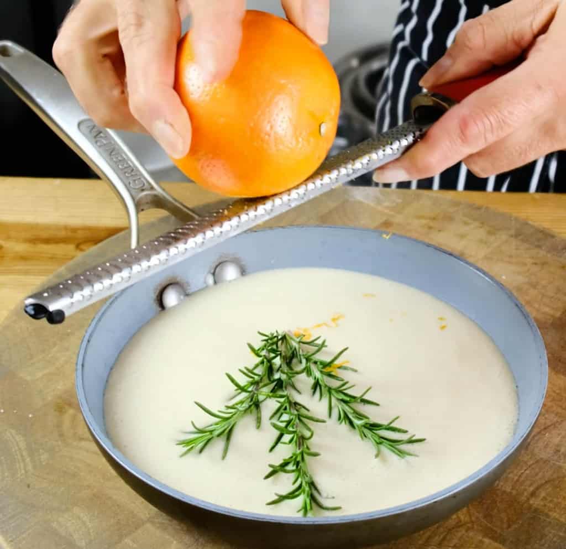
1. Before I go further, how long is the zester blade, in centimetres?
19.8
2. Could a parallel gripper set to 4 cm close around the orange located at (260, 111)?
no
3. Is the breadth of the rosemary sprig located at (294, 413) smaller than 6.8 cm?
no
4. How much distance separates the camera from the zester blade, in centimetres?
54.0
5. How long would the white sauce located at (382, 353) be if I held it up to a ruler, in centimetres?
19.0
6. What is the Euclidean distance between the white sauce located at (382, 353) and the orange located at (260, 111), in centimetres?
15.2
